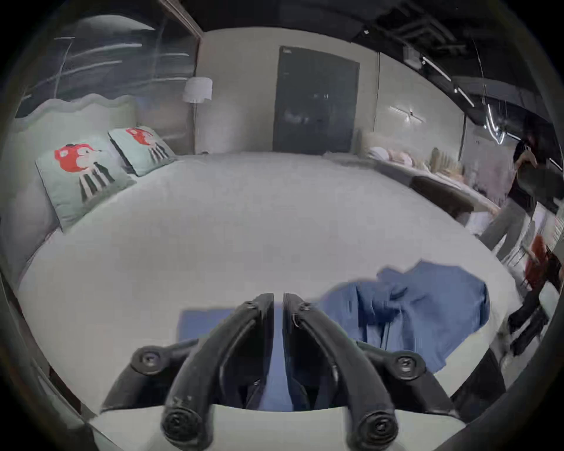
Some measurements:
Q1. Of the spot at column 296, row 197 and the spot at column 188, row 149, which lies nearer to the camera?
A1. the spot at column 296, row 197

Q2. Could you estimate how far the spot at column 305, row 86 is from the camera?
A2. around 2.12 meters

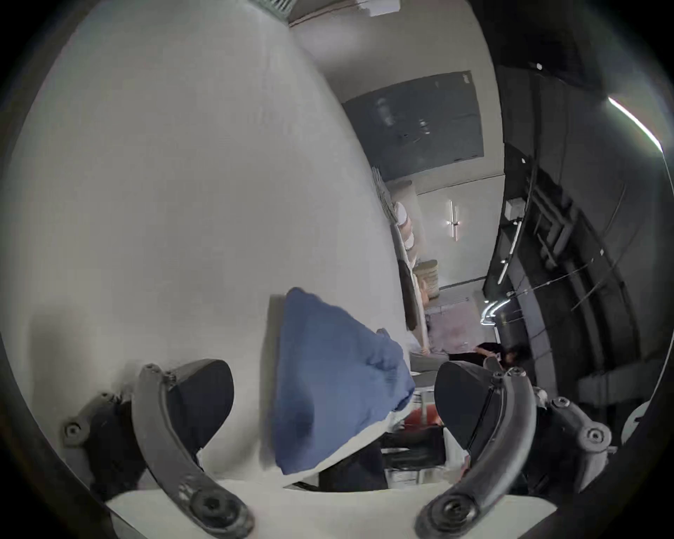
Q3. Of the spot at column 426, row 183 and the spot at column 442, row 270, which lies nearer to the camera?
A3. the spot at column 426, row 183

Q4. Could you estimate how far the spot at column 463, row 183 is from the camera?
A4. around 2.83 meters

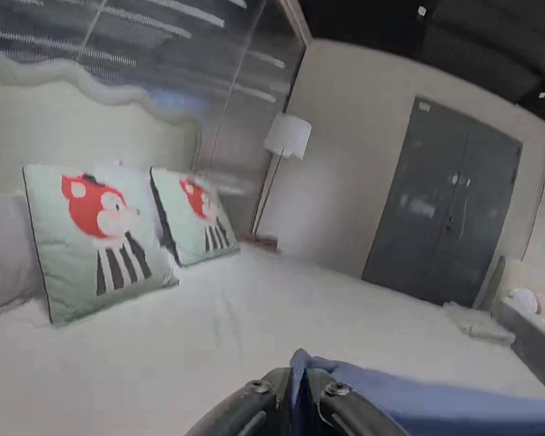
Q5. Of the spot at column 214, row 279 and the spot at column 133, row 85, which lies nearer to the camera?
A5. the spot at column 214, row 279

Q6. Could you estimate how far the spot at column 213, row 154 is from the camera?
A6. around 1.92 meters

